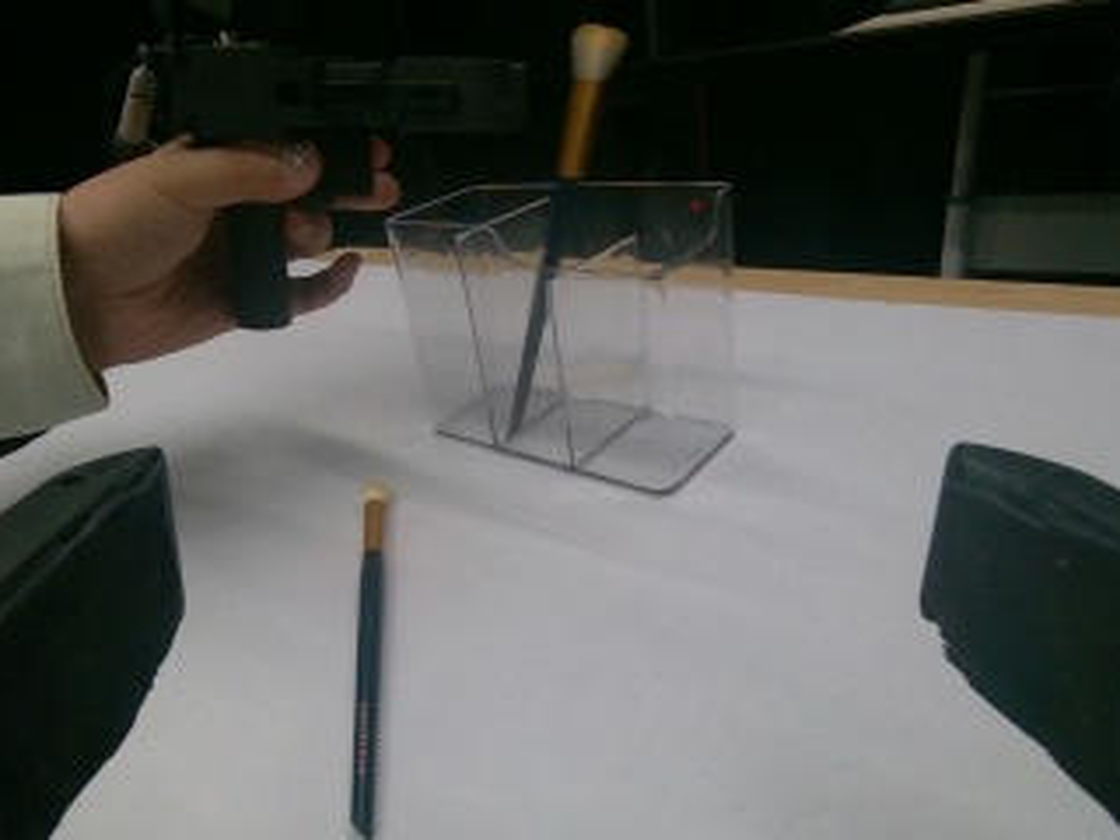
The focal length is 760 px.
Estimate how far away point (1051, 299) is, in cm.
42.0
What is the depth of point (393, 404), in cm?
40.0
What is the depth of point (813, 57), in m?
1.04
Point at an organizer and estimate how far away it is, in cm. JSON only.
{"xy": [565, 274], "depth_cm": 26.3}
